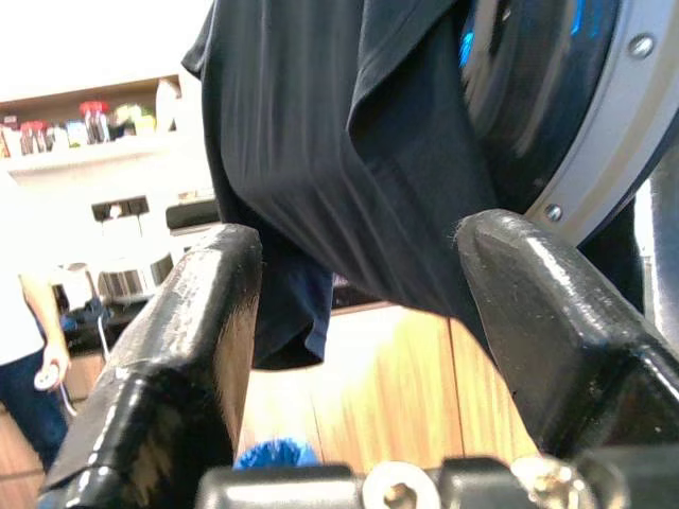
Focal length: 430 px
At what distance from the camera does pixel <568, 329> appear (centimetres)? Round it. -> 6 cm.
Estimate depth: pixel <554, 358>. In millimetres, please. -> About 65 mm from the camera.
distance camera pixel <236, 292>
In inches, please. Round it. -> Its depth is about 3 in.
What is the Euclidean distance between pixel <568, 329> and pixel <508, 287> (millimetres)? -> I'd say 17 mm.
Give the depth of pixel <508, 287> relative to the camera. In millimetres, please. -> The camera is 77 mm from pixel <508, 287>.
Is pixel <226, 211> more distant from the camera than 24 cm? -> yep
